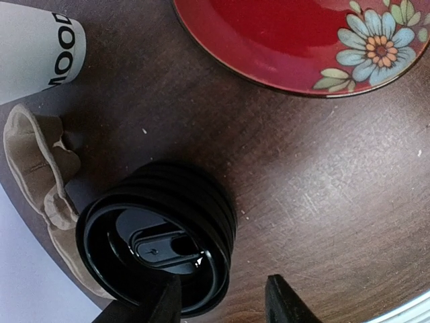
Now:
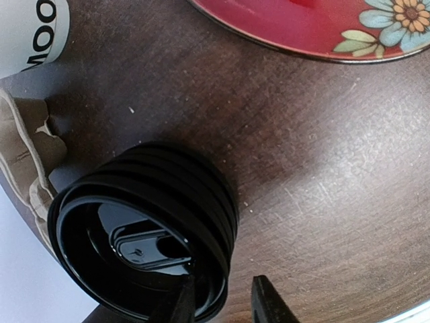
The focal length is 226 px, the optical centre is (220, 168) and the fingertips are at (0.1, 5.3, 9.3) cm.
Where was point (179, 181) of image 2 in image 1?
[191, 192]
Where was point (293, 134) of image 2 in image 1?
[282, 154]
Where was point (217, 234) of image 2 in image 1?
[221, 234]
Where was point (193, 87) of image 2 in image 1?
[199, 114]
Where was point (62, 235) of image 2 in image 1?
[89, 237]
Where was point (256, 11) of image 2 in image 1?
[251, 54]
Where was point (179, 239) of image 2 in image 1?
[192, 239]
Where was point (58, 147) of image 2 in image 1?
[73, 161]
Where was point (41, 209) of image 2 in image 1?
[56, 217]
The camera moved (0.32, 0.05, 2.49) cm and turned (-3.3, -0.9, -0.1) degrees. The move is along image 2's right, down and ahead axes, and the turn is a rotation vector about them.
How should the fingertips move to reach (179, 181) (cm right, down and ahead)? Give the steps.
In image 1: (191, 192)
Lens distortion: small
With the camera's turn undone = (191, 192) rotated by (3.3, 0.9, 0.1) degrees = (195, 179)
Disparity in x = 195 - 179 = 16 px
Pixels from centre = 195 - 220 = -25 px
Depth = (focal length * move right - pixels from centre * move ahead) / disparity = (226 * 0.32 - (-25) * 2.49) / 16 = (72.32 - (-62.25)) / 16 = 134.57 / 16 = 8.4 cm
Right of the camera = (x - centre x) * depth / focal length = (179 - 220) * 8.4 / 226 = -1.5 cm
Down from the camera = (y - centre y) * depth / focal length = (181 - 168) * 8.4 / 226 = 0.5 cm
Offset = (right, down, depth) - fingertips = (-1.5, 0.5, 8.4) - (0.1, 5.3, 9.3) = (-1.6, -4.8, -0.9) cm
Between the fingers? no
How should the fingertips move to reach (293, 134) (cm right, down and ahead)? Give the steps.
In image 1: (282, 154)
Lens distortion: small
With the camera's turn undone = (282, 154) rotated by (3.3, 0.9, 0.1) degrees = (286, 141)
Disparity in x = 286 - 293 = -7 px, too small to triangulate
Depth by eye ≈ 11.2 cm
Right of the camera ≈ 3.8 cm
Down from the camera ≈ -1.7 cm
Offset = (right, down, depth) - fingertips = (3.8, -1.7, 11.2) - (0.1, 5.3, 9.3) = (3.7, -7.0, 1.9) cm
Between the fingers? no
